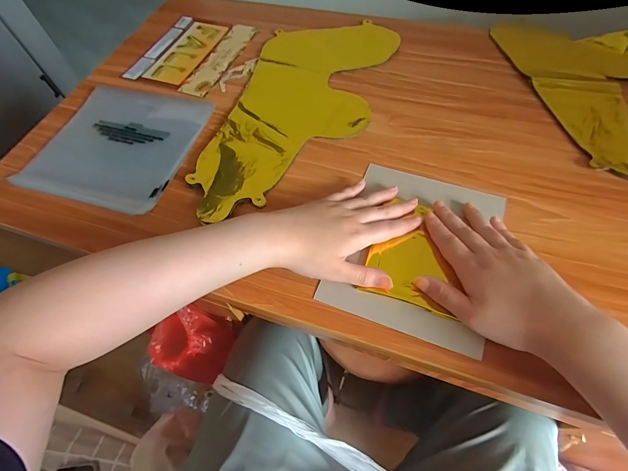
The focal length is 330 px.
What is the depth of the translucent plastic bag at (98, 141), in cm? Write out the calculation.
Endpoints: (8, 180), (213, 106)
True size: about 30.1 cm
Apparent size = sqrt((213 - 8)^2 + (180 - 106)^2) = 218 px
Depth = focal length * true size / apparent size = 330 * 30.1 / 218 = 45.6 cm
